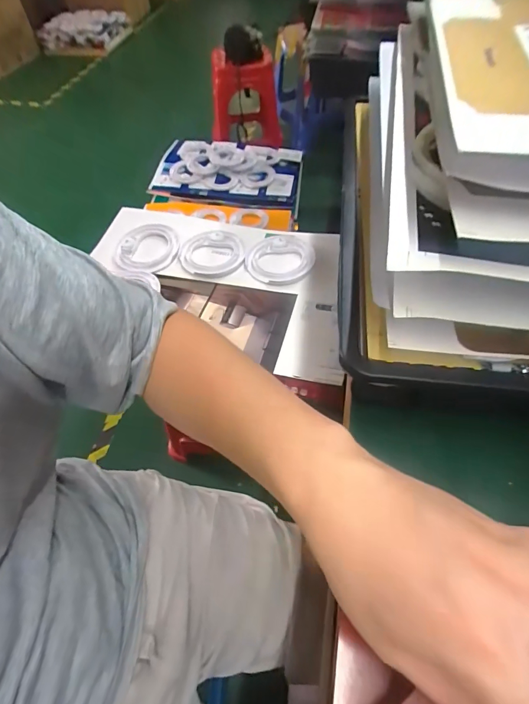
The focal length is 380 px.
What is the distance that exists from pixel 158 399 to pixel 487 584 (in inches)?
10.43

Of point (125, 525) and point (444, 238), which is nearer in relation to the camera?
point (444, 238)

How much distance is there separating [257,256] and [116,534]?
0.540 m

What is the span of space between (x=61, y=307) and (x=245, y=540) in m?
0.342

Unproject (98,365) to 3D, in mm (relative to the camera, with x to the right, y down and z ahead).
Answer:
(-121, 10, 277)

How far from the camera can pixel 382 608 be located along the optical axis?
0.533ft

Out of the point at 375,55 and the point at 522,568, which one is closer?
the point at 522,568

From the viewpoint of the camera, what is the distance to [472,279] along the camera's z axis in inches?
9.20

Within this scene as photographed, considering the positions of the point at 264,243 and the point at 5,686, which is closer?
the point at 5,686

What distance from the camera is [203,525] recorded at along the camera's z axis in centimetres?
45.2

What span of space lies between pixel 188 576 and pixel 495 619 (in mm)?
354

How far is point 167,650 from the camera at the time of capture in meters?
0.367

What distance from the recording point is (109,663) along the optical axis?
0.339 metres

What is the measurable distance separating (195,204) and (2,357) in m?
1.278

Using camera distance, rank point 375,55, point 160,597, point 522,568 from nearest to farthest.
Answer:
point 522,568 → point 160,597 → point 375,55

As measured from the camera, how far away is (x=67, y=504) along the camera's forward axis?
15.68 inches

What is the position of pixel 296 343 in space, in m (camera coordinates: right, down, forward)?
(0.053, -0.014, 0.636)

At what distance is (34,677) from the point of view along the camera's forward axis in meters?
0.284

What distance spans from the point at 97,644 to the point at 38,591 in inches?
2.94

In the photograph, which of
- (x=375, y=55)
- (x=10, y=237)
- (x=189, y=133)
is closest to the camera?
(x=10, y=237)

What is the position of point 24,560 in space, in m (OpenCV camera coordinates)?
(-0.193, 0.168, 0.306)

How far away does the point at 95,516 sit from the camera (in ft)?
1.369

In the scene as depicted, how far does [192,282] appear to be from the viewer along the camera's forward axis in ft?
2.437
